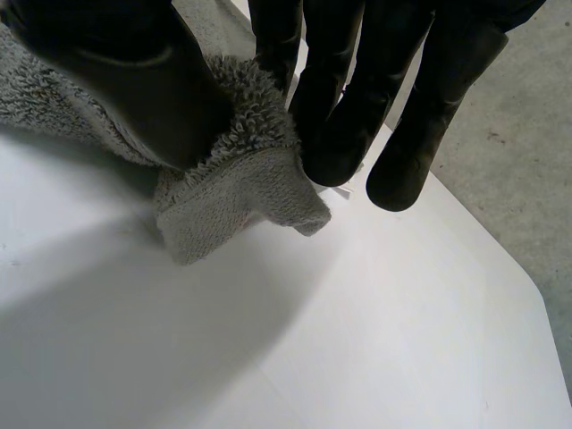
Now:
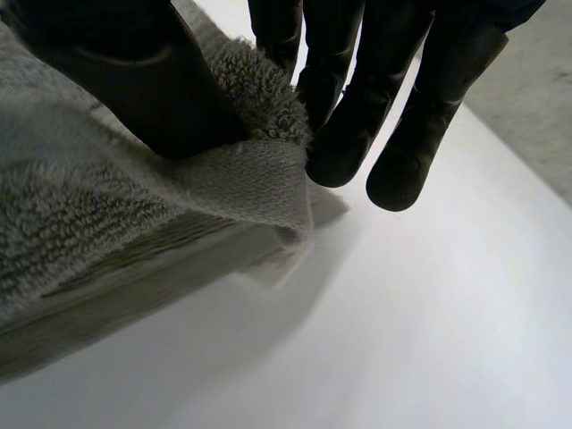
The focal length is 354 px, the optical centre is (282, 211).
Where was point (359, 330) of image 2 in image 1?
[339, 353]
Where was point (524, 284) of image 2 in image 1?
[474, 316]
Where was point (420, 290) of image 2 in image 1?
[389, 317]
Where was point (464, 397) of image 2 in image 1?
[433, 418]
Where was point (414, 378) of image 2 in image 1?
[389, 399]
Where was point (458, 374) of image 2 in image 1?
[426, 397]
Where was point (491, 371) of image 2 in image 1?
[453, 394]
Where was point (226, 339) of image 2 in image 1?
[220, 358]
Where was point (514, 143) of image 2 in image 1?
[457, 190]
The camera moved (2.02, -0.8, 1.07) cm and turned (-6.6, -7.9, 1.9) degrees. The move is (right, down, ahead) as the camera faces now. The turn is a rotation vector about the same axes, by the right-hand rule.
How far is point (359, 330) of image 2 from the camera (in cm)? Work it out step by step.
Match in image 1: (339, 353)
Lens distortion: small
Corrected for the turn = (339, 353) rotated by (6.6, 7.9, -1.9) degrees = (391, 309)
Shift in x = 391 - 359 = 32 px
Pixels from centre = 391 - 282 = 109 px
Depth = (focal length * move right - pixels from centre * move ahead) / shift = (354 * 2.02 - 109 * 1.07) / 32 = (715.08 - 116.63) / 32 = 598.45 / 32 = 18.7 cm
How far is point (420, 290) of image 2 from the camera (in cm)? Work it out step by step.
Match in image 1: (389, 317)
Lens distortion: small
Corrected for the turn = (389, 317) rotated by (6.6, 7.9, -1.9) degrees = (444, 274)
Shift in x = 444 - 420 = 24 px
Pixels from centre = 444 - 282 = 162 px
Depth = (focal length * move right - pixels from centre * move ahead) / shift = (354 * 2.02 - 162 * 1.07) / 24 = (715.08 - 173.34) / 24 = 541.74 / 24 = 22.6 cm
